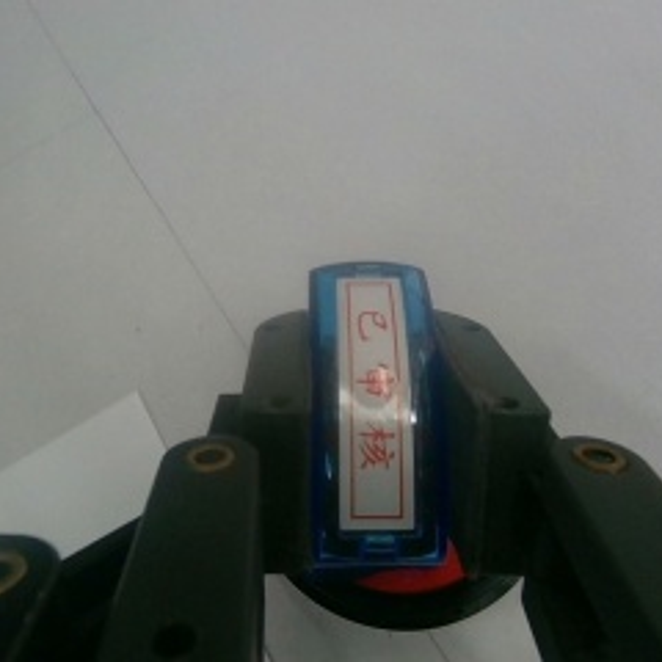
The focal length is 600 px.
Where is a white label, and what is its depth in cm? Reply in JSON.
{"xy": [376, 450], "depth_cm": 8.6}
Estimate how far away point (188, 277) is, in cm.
17.6
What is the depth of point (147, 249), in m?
0.181
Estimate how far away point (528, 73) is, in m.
0.189
